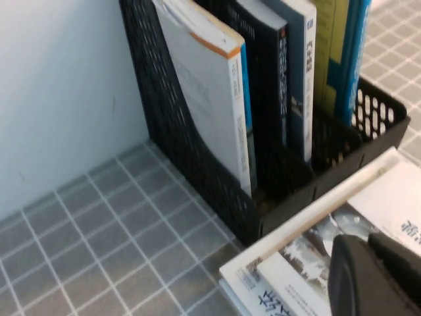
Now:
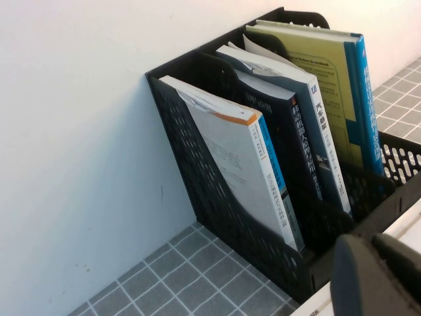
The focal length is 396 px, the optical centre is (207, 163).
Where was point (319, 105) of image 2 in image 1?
[310, 43]
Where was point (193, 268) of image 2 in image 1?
[140, 191]
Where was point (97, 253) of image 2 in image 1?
[33, 164]
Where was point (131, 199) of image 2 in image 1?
[76, 110]
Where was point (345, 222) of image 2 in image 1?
[304, 173]
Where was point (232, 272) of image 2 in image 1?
[179, 201]
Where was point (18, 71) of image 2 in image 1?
out of view
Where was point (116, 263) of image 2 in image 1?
[54, 176]
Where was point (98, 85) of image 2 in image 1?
out of view
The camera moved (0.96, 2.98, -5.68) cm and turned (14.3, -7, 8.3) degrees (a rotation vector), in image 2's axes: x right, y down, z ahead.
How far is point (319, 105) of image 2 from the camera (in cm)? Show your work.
In image 1: (310, 43)
Lens distortion: small
Corrected for the turn = (310, 43) rotated by (-14.3, 7, -8.3) degrees = (346, 126)
Parallax in x = 346 - 319 = 27 px
Pixels from centre = 346 - 207 = 139 px
Depth = (focal length * move right - pixels from centre * move ahead) / parallax = (396 * 0.96 - 139 * (-5.68)) / 27 = (380.16 - (-789.52)) / 27 = 1169.68 / 27 = 43.3 cm
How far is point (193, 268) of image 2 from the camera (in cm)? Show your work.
In image 1: (140, 191)
Lens distortion: small
Corrected for the turn = (140, 191) rotated by (-14.3, 7, -8.3) degrees = (199, 299)
Parallax in y = 299 - 268 = 31 px
Pixels from centre = 299 - 163 = 136 px
Depth = (focal length * move down - pixels from centre * move ahead) / parallax = (396 * 2.98 - 136 * (-5.68)) / 31 = (1180.08 - (-772.48)) / 31 = 1952.56 / 31 = 63.0 cm
